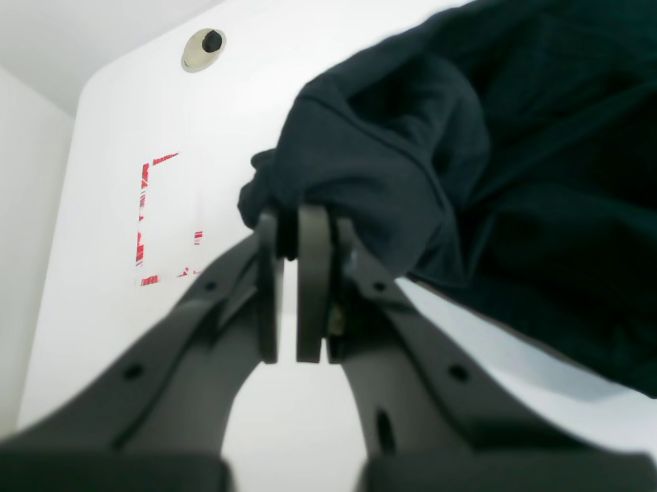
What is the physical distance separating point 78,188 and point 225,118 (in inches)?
9.17

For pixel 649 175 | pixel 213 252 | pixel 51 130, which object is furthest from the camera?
pixel 51 130

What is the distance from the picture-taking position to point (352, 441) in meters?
0.24

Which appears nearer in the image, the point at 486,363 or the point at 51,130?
the point at 486,363

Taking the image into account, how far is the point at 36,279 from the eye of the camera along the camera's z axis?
0.52 metres

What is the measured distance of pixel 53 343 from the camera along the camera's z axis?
377mm

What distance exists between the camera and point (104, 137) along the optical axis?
484mm

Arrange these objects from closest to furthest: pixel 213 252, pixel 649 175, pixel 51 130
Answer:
pixel 649 175
pixel 213 252
pixel 51 130

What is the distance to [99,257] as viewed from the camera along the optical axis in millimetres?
398

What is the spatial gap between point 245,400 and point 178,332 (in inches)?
9.25

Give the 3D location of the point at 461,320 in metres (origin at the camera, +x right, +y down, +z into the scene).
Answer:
(0.085, 0.048, 0.246)

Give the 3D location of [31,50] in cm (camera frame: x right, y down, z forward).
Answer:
(-45.1, -29.7, 53.0)

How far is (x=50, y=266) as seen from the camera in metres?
0.43

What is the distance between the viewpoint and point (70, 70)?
568 mm

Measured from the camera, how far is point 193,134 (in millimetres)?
415

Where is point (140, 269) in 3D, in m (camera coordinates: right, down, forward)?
(-0.193, 0.024, 0.368)

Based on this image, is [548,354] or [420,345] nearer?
[420,345]

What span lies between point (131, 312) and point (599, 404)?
370 mm

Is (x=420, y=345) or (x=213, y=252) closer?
(x=420, y=345)

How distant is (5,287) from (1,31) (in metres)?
0.37

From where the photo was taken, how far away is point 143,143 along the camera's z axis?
445 millimetres

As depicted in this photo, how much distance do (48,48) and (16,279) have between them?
0.35m
